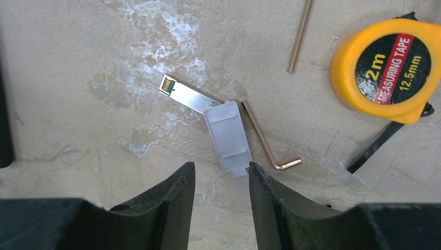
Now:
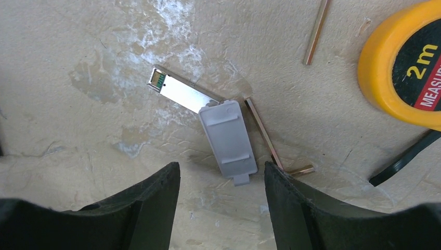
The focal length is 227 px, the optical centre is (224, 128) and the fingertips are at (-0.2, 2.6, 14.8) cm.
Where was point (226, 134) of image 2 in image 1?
[226, 130]
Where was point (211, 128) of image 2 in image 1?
[214, 125]
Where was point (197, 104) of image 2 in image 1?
[201, 106]
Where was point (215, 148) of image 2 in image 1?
[216, 144]
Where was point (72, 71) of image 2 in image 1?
[91, 80]
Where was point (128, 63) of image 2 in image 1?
[141, 73]
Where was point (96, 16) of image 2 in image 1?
[117, 34]
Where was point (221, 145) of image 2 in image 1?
[222, 141]
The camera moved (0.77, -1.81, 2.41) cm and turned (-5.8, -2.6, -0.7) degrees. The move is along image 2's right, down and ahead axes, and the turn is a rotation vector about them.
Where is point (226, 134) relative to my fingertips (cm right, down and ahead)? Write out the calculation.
In image 1: (226, 130)
Lens distortion: small
Corrected for the turn = (226, 130) rotated by (5.8, 2.6, 0.7) degrees = (236, 107)
Parallax in y = 107 − 134 = -27 px
Pixels from centre = 107 − 128 = -21 px
Depth = (focal length × move down − pixels from centre × move ahead) / parallax = (227 × (-1.81) − (-21) × 2.41) / (-27) = (-410.87 − (-50.61)) / (-27) = -360.26 / (-27) = 13.3 cm
Right of the camera = (x − centre x) × depth / focal length = (226 − 224) × 13.3 / 227 = 0.1 cm
Down from the camera = (y − centre y) × depth / focal length = (134 − 128) × 13.3 / 227 = 0.4 cm
From the fingertips = (right, down, depth) − fingertips = (0.1, 0.4, 13.3) − (-0.2, 2.6, 14.8) = (0.3, -2.2, -1.5) cm
Would the fingertips close on that exact spot? no
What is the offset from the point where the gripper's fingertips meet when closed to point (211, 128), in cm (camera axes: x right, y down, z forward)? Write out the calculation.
In image 1: (214, 125)
Lens distortion: small
Corrected for the turn = (214, 125) rotated by (5.8, 2.6, 0.7) degrees = (224, 102)
Parallax in y = 102 − 128 = -26 px
Pixels from centre = 102 − 128 = -26 px
Depth = (focal length × move down − pixels from centre × move ahead) / parallax = (227 × (-1.81) − (-26) × 2.41) / (-26) = (-410.87 − (-62.66)) / (-26) = -348.21 / (-26) = 13.4 cm
Right of the camera = (x − centre x) × depth / focal length = (211 − 224) × 13.4 / 227 = -0.8 cm
Down from the camera = (y − centre y) × depth / focal length = (128 − 128) × 13.4 / 227 = 0.0 cm
From the fingertips = (right, down, depth) − fingertips = (-0.8, 0.0, 13.4) − (-0.2, 2.6, 14.8) = (-0.6, -2.6, -1.4) cm
Would the fingertips close on that exact spot? no
